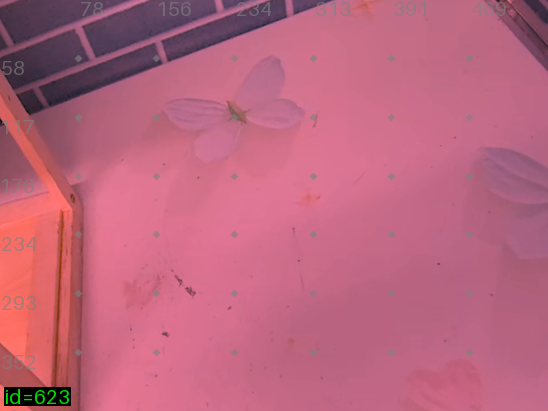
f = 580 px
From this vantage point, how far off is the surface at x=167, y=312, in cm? Approx. 37.8 centimetres
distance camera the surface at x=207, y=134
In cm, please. Approx. 47.1 centimetres
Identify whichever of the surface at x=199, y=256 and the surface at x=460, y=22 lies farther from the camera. The surface at x=460, y=22
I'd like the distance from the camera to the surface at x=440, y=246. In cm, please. Approx. 38.5 centimetres
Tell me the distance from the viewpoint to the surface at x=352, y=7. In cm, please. Approx. 53.7 centimetres
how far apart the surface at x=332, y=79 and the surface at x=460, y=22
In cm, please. Approx. 10.7 centimetres
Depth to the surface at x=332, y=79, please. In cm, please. Approx. 48.8 centimetres
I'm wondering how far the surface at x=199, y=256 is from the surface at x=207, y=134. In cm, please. Approx. 11.1 centimetres
